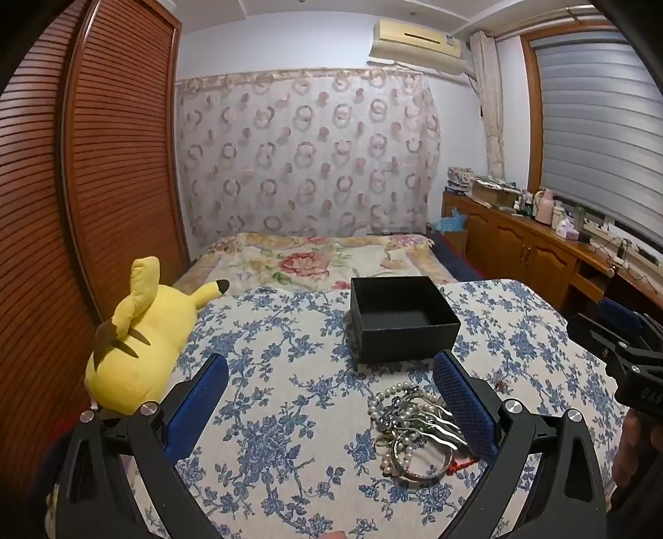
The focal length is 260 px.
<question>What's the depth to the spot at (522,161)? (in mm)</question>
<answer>1492</answer>
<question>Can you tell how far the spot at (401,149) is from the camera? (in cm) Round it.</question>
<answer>196</answer>
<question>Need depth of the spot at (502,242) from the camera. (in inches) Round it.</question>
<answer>58</answer>
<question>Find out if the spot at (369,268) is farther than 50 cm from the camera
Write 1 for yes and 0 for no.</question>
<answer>1</answer>
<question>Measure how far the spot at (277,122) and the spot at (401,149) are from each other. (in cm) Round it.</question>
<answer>108</answer>
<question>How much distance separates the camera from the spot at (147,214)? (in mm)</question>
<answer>855</answer>
